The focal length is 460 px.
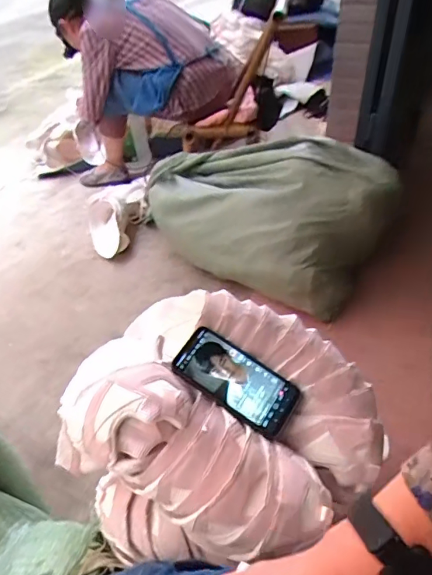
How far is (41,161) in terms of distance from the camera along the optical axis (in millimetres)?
2225

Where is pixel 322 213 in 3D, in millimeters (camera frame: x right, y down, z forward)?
(276, -193, 1180)

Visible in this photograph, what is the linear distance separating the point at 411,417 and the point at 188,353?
652 mm

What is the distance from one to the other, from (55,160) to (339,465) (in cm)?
197.1

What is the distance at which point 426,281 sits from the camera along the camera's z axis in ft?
4.795

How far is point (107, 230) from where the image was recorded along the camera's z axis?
5.493ft

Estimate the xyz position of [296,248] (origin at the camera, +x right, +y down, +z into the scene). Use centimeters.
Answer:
(21.9, -10.7, 124.0)

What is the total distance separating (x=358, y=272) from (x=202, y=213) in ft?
1.638

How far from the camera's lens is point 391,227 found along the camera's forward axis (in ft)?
4.247

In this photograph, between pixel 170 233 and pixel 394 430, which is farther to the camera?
pixel 170 233

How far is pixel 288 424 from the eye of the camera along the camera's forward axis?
1.983 ft

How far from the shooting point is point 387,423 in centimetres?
100.9

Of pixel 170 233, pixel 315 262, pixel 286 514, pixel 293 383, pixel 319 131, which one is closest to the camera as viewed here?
pixel 286 514

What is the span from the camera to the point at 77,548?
0.720 m

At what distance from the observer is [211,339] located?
62.5 centimetres

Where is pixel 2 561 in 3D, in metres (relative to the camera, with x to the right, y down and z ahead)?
(-0.345, 0.442, 0.734)

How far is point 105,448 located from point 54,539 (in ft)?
1.155

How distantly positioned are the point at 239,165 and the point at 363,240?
42.4 cm

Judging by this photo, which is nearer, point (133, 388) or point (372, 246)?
point (133, 388)

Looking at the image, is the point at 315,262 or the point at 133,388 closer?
the point at 133,388

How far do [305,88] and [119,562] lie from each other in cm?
260.9

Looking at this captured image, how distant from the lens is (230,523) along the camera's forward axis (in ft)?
1.665

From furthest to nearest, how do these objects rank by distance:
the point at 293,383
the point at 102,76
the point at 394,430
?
the point at 102,76
the point at 394,430
the point at 293,383
